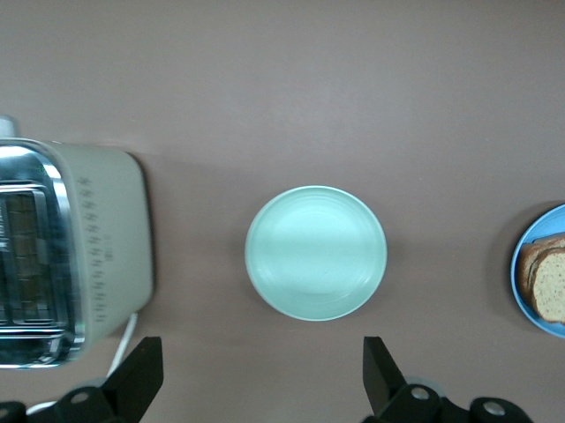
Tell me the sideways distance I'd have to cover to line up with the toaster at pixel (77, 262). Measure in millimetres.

left 209

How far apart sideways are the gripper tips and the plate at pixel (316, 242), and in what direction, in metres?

right 0.055

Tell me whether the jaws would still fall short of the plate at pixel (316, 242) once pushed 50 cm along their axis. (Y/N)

N.

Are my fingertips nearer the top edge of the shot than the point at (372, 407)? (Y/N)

Y.

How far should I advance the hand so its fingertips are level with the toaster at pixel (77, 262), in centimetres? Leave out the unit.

19.2

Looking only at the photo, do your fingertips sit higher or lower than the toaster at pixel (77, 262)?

Lower.

